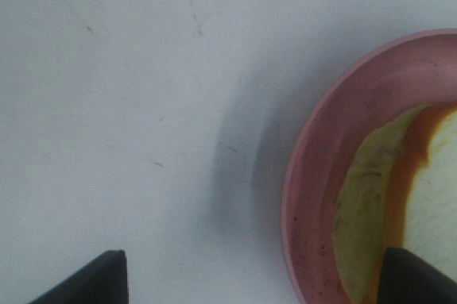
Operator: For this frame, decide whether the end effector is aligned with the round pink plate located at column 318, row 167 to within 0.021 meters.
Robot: no
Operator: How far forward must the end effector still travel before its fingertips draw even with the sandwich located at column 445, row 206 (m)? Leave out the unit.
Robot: 0.089
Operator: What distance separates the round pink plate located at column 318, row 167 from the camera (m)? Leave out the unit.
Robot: 0.248
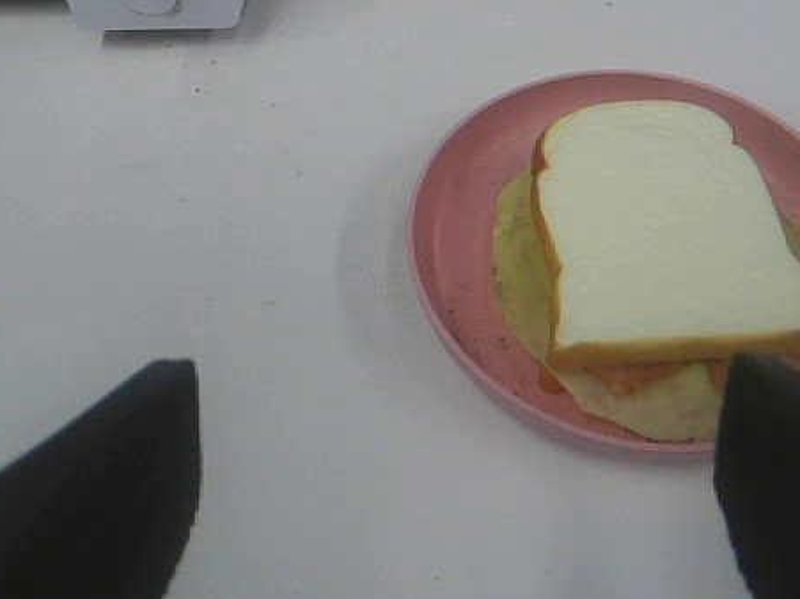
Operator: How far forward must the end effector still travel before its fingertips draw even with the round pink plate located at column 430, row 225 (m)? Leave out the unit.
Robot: 0.294
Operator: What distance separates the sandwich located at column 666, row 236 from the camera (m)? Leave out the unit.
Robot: 0.376
